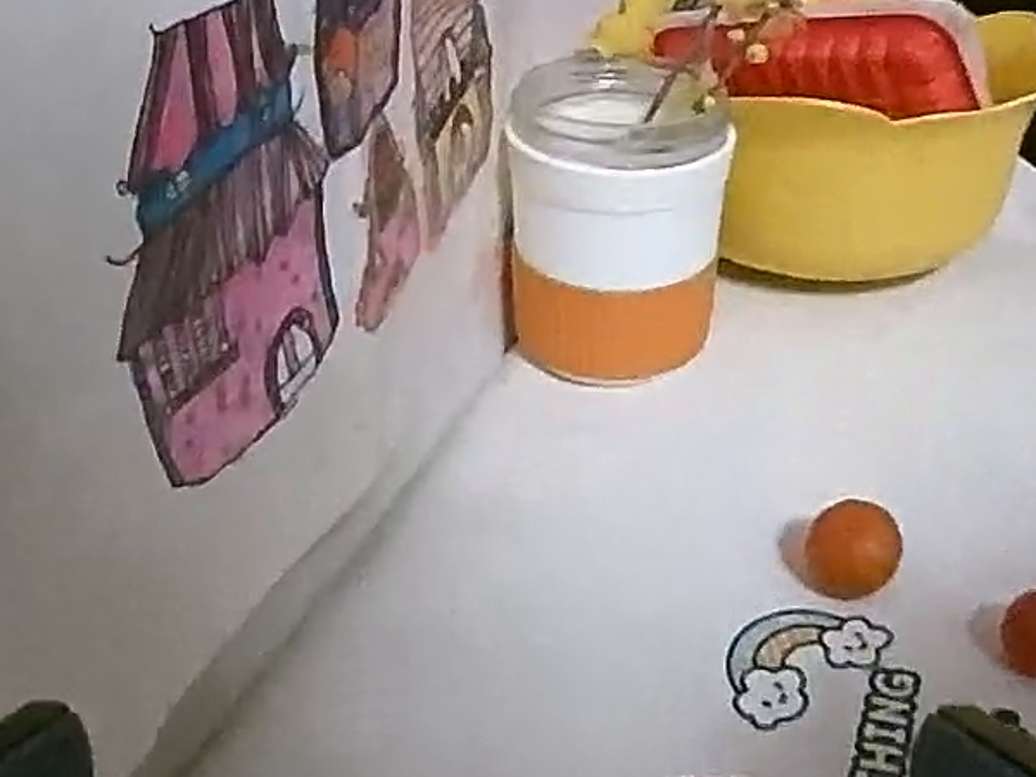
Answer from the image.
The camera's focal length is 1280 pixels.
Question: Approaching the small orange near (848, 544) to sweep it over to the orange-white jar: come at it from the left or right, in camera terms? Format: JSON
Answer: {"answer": "right"}

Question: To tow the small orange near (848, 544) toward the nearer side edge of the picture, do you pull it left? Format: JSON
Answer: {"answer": "no"}

